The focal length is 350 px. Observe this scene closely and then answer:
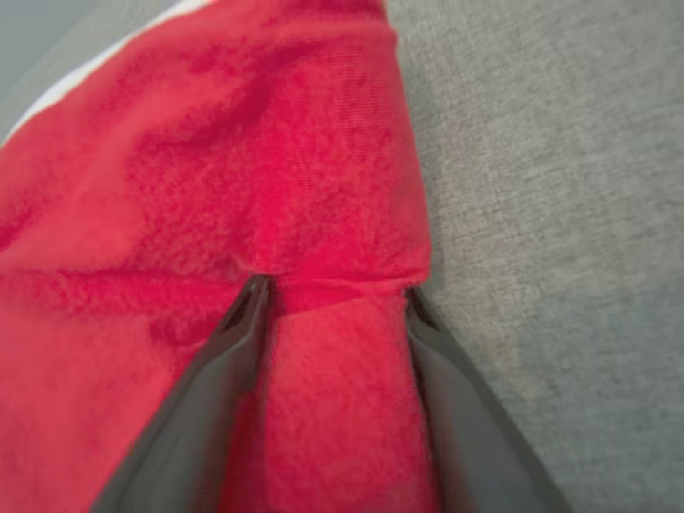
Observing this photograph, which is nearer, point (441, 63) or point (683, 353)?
point (683, 353)

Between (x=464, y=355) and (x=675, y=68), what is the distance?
8.3cm

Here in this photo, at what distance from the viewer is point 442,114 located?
10.0cm

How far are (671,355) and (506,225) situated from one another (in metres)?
0.041

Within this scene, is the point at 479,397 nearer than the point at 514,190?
Yes

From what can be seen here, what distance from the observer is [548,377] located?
3.14 inches

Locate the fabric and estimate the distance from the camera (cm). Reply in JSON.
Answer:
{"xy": [334, 285], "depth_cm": 9.4}

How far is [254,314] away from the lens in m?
0.087

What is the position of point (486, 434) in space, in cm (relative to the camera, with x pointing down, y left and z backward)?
(3.2, -2.6, -6.4)

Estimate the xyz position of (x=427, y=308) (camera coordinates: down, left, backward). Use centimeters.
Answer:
(1.3, -2.1, -8.8)

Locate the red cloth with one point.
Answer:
(181, 179)

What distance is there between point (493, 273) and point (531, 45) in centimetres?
6.3

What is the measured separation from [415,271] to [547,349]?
0.033 metres

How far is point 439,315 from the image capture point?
0.298 ft

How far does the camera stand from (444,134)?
0.324 ft

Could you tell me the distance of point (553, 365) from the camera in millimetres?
80

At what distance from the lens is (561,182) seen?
8.6 cm

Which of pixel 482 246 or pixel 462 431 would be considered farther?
pixel 482 246

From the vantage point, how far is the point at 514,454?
0.060 m
